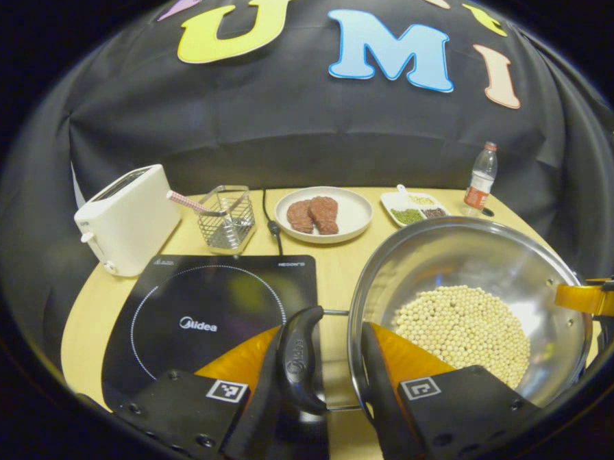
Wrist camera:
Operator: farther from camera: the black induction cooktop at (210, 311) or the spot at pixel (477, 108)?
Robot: the spot at pixel (477, 108)
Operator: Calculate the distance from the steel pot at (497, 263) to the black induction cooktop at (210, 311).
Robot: 36.6 centimetres
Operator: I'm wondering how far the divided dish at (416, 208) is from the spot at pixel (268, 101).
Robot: 47.7 centimetres
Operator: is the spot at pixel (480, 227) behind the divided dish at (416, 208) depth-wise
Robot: nope
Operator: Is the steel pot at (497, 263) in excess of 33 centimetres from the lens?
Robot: nope
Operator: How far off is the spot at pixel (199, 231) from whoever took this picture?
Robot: 46.7 centimetres
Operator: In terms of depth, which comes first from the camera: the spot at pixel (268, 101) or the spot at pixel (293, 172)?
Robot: the spot at pixel (268, 101)
